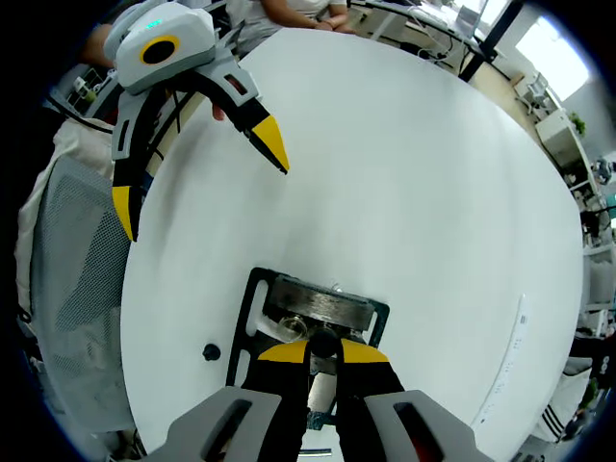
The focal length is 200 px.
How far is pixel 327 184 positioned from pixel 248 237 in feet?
0.317

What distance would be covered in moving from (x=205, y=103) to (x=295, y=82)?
140 millimetres

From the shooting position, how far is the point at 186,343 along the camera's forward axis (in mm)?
174

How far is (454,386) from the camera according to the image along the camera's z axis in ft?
0.586

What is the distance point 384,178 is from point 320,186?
7.3 centimetres

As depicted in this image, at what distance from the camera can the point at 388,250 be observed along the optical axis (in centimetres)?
19.9

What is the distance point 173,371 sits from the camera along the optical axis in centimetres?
16.6

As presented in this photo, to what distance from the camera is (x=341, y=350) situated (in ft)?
0.325

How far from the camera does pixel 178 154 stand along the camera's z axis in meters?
0.204

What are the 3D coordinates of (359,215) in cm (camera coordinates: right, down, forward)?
(4.2, -3.0, 20.2)

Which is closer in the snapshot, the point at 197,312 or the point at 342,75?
the point at 197,312

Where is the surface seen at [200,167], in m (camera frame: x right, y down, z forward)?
(-0.139, -0.092, 0.202)

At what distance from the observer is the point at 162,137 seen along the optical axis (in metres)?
0.902

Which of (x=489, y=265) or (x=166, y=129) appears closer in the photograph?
(x=489, y=265)

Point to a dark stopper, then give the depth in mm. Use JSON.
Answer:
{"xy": [322, 341], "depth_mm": 117}

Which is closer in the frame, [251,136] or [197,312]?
[251,136]

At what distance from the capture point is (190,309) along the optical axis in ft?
0.590

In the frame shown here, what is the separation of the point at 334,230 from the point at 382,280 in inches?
2.73
